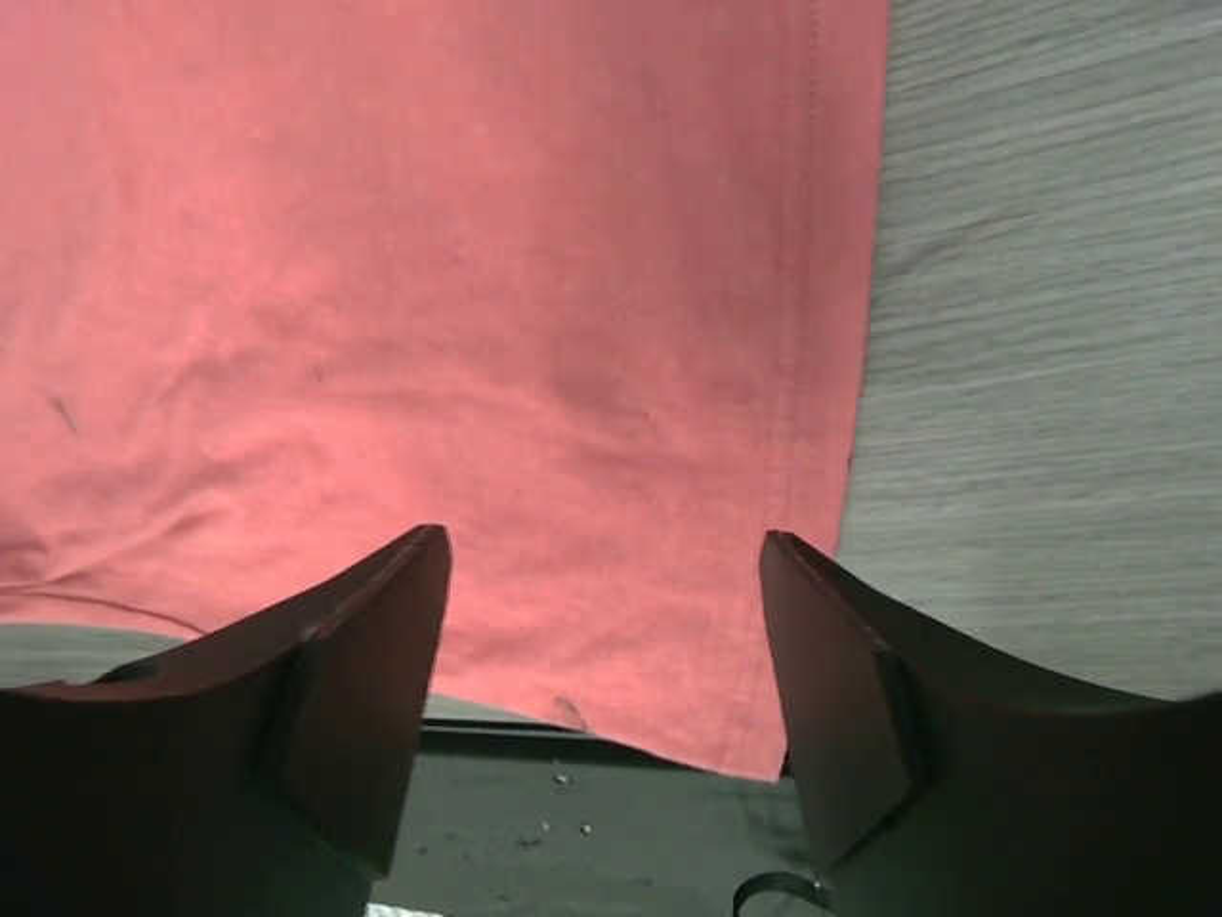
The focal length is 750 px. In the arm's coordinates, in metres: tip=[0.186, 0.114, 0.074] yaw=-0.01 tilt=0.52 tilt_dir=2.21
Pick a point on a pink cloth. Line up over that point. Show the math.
Pink cloth: at (506, 272)
Where the gripper would land: (679, 425)
Gap right in the picture ≈ -0.048 m
Gap up in the picture ≈ 0.038 m
Picture right, in the arm's axes = (cos(yaw), sin(yaw)) = (cos(-0.01), sin(-0.01)) = (1.000, -0.010)
Picture up, in the arm's axes = (-sin(yaw), cos(yaw)) = (0.010, 1.000)
Move = gap right × picture right + gap up × picture up = -0.048 × (1.000, -0.010) + 0.038 × (0.010, 1.000) = (-0.048, 0.038) m
Goal = tip + move = (0.186, 0.114) + (-0.048, 0.038) = (0.138, 0.152) m
Distance to move = √((-0.048)² + 0.038²) = 0.061 m
Lined up to begin with (within 0.02 m)? 0.061 ≥ 0.02, so no
